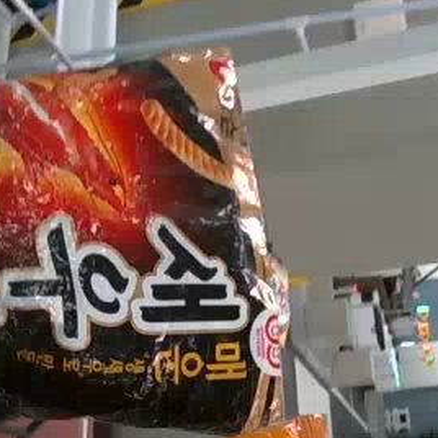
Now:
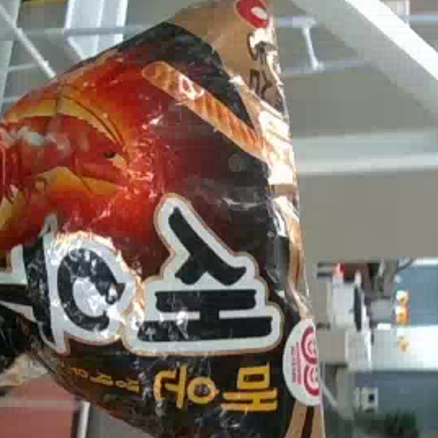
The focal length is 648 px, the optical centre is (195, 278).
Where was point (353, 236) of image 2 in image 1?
[370, 243]
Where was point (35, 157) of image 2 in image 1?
moved
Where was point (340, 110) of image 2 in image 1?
[344, 111]
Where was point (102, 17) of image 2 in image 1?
[91, 42]
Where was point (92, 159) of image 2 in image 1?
moved
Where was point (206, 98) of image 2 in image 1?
moved
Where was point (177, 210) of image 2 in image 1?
moved
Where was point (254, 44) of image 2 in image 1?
moved
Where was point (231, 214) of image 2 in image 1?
moved
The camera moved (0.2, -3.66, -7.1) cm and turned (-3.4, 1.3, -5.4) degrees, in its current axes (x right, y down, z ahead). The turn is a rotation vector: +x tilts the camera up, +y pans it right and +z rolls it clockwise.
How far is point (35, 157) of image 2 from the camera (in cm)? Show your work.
Same point in image 1: it moved, so can't triangulate
Estimated depth ≈ 15.3 cm
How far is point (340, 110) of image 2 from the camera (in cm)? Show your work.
Same point in image 1: (344, 111)
Lens distortion: small
With the camera's turn undone = (344, 111) rotated by (3.4, -1.3, 5.4) degrees = (348, 85)
Shift in y = 85 − 110 = -25 px
Pixels from centre = 85 − 278 = -193 px
Depth = (focal length × move down − pixels from centre × move ahead) ÷ shift = (648 × (-3.66) − (-193) × (-7.1)) ÷ (-25) = (-2371.68 − 1370.3) ÷ (-25) = -3741.98 ÷ (-25) = 149.7 cm
